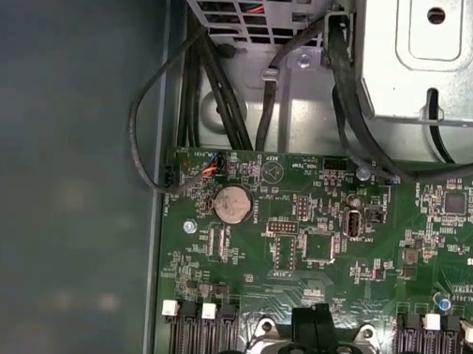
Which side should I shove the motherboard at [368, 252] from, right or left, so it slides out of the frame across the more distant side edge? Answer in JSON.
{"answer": "right"}
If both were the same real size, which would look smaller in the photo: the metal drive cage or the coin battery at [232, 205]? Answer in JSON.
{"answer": "the coin battery"}
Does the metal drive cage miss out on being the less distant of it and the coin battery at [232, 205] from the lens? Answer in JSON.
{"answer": "no"}
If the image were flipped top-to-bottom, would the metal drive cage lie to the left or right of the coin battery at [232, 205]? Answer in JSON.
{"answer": "right"}
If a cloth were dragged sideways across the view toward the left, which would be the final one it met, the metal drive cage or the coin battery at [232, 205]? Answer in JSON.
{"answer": "the coin battery"}
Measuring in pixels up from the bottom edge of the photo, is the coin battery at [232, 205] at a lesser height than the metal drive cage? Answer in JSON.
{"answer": "yes"}
